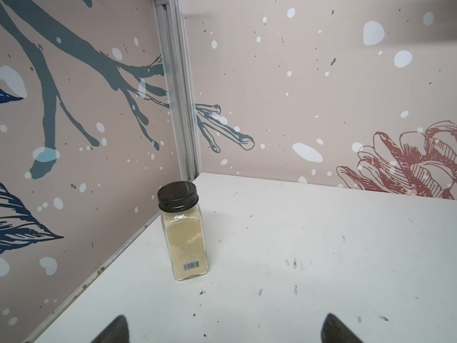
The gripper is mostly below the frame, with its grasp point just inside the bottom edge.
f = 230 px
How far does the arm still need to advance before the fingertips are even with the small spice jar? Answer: 14 centimetres or so.
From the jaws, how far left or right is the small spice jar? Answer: That's 4 centimetres left.
